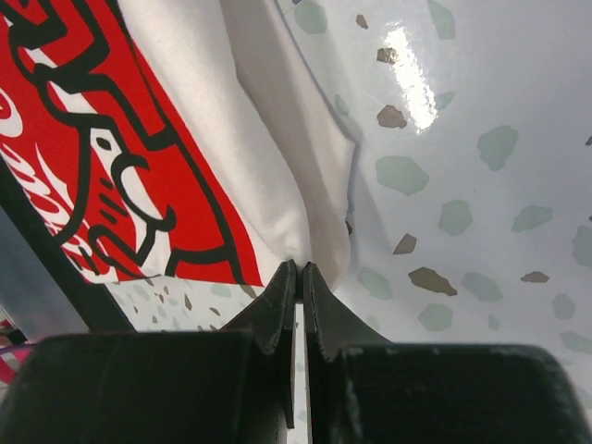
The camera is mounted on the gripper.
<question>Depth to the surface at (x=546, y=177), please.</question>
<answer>11.5 cm</answer>
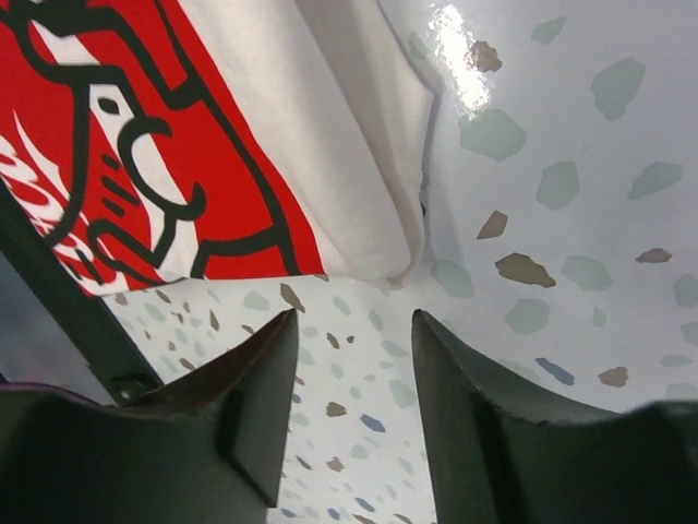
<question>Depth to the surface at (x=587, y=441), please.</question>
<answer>4.3 cm</answer>
